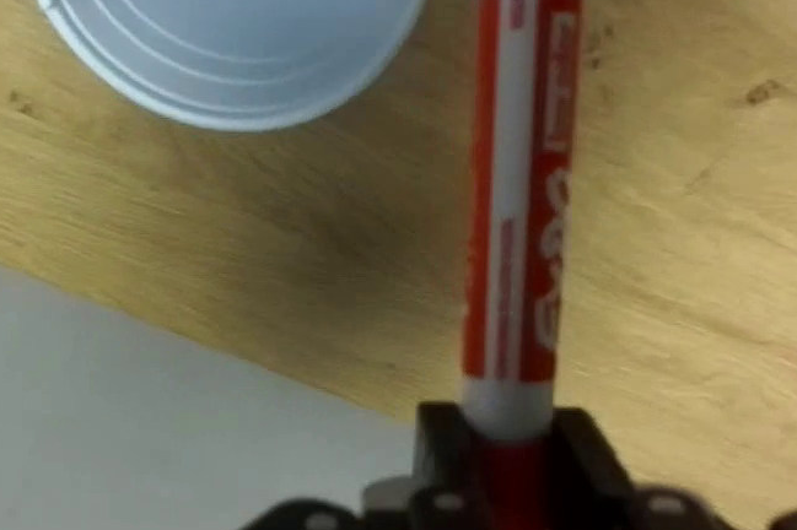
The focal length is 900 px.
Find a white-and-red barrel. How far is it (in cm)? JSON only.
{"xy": [518, 210], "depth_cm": 14.5}
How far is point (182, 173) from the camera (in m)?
0.40
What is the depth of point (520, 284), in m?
0.15
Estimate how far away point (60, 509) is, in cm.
73.6
